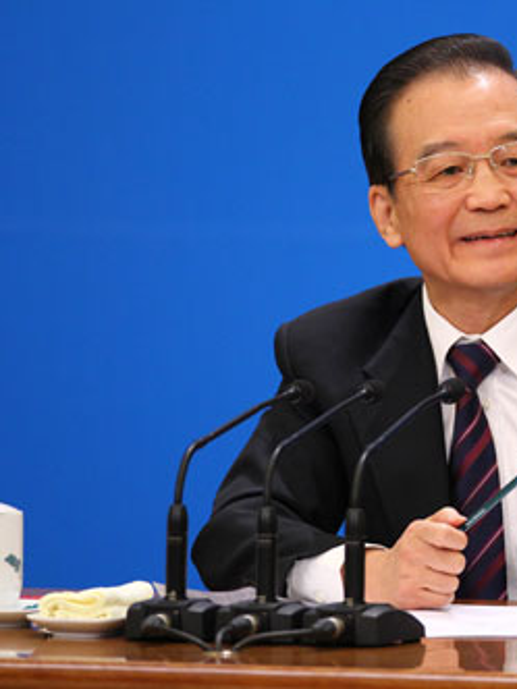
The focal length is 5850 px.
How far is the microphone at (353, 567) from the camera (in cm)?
458.3
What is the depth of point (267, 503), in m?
4.614
